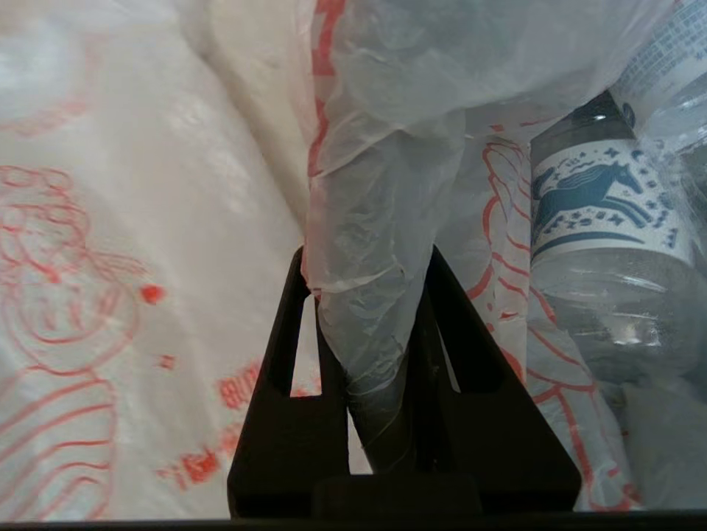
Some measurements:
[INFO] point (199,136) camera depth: 14 in
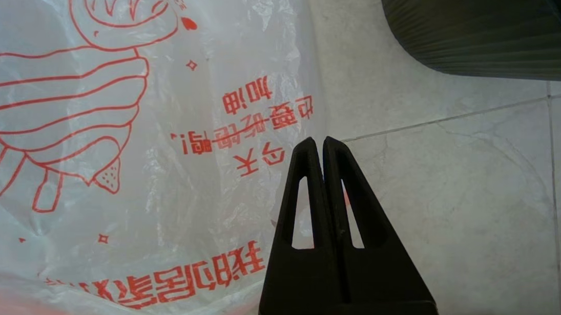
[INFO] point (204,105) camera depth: 12 in
